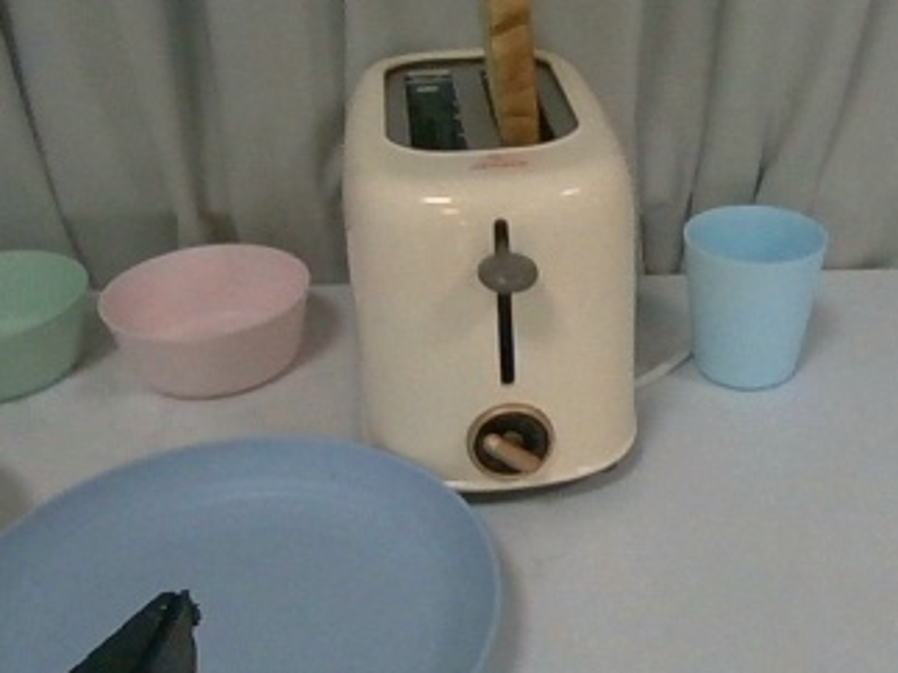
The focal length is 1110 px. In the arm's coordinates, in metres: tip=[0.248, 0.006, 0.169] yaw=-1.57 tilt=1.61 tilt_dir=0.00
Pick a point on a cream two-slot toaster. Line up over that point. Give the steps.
Cream two-slot toaster: pixel (490, 251)
Where the gripper would land: below the picture
Gap right in the picture ≈ -0.020 m
Gap up in the picture ≈ 0.350 m
Picture right, in the arm's axes = (cos(yaw), sin(yaw)) = (cos(-1.57), sin(-1.57)) = (0.001, -1.000)
Picture up, in the arm's axes = (-sin(yaw), cos(yaw)) = (1.000, 0.001)
Move = gap right * picture right + gap up * picture up = -0.020 * (0.001, -1.000) + 0.350 * (1.000, 0.001) = (0.350, 0.020) m
Goal = tip + move = (0.248, 0.006) + (0.350, 0.020) = (0.598, 0.026) m
Distance to move = sqrt(0.350^2 + 0.020^2) = 0.351 m
Already lined up (within 0.02 m)? 0.351 >= 0.02, so no
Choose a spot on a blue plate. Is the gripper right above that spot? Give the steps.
Blue plate: pixel (340, 574)
Where the gripper would land: below the picture
Gap right in the picture ≈ -0.089 m
Gap up in the picture ≈ 0.303 m
Picture right, in the arm's axes = (cos(yaw), sin(yaw)) = (cos(-1.57), sin(-1.57)) = (0.001, -1.000)
Picture up, in the arm's axes = (-sin(yaw), cos(yaw)) = (1.000, 0.001)
Move = gap right * picture right + gap up * picture up = -0.089 * (0.001, -1.000) + 0.303 * (1.000, 0.001) = (0.303, 0.089) m
Goal = tip + move = (0.248, 0.006) + (0.303, 0.089) = (0.551, 0.095) m
Distance to move = sqrt(0.303^2 + 0.089^2) = 0.316 m
Lined up (within 0.02 m)? 0.316 >= 0.02, so no
